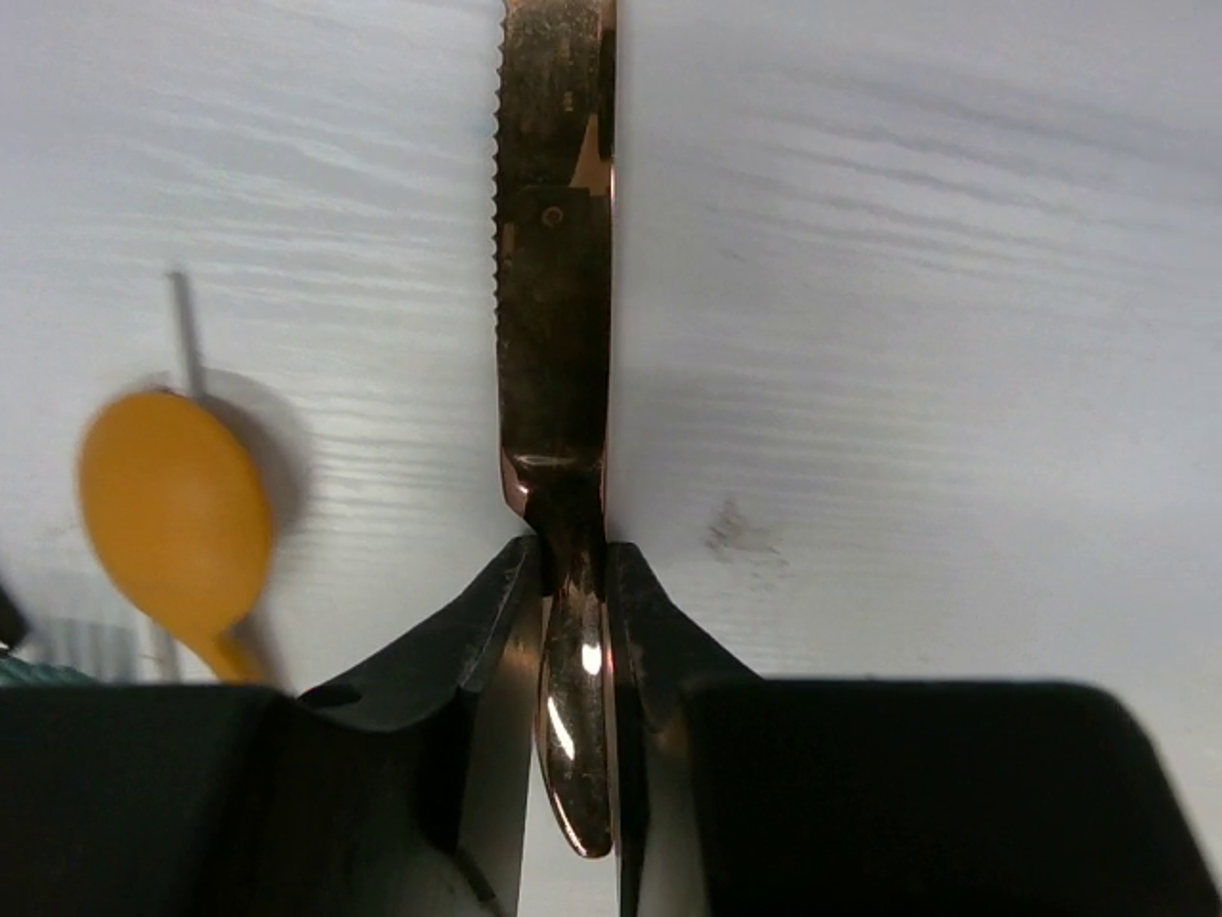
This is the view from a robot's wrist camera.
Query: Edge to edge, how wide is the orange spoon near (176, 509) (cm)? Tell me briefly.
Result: The orange spoon near (176, 509) has a width of 3.3 centimetres.
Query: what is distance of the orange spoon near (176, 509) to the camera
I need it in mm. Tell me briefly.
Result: The orange spoon near (176, 509) lies at roughly 130 millimetres from the camera.
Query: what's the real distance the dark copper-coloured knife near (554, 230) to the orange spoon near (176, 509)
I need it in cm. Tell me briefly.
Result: The dark copper-coloured knife near (554, 230) and the orange spoon near (176, 509) are 8.2 centimetres apart.
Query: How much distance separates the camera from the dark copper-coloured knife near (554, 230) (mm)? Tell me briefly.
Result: The estimated depth of the dark copper-coloured knife near (554, 230) from the camera is 113 millimetres.
